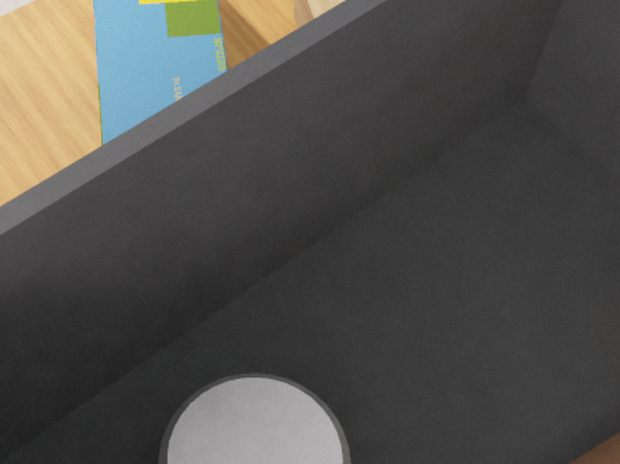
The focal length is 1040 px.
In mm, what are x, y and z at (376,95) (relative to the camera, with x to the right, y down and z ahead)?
(30, -62, 479)

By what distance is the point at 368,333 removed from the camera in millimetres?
530

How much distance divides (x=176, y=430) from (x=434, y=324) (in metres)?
0.15

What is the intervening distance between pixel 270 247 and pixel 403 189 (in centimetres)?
9.7

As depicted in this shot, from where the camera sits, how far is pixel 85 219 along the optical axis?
383 millimetres

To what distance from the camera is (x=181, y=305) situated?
0.49m

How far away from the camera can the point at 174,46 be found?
0.52m

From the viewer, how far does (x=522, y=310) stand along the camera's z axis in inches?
21.40

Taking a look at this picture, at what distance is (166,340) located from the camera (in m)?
0.51

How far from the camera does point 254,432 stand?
46.0cm

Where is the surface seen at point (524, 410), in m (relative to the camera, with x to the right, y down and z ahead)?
(0.104, 0.087, 0.514)

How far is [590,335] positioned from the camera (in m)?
0.54

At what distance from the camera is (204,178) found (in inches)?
16.67

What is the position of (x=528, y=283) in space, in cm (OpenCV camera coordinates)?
(11.4, 2.7, 55.2)

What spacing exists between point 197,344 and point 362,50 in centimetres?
17.3
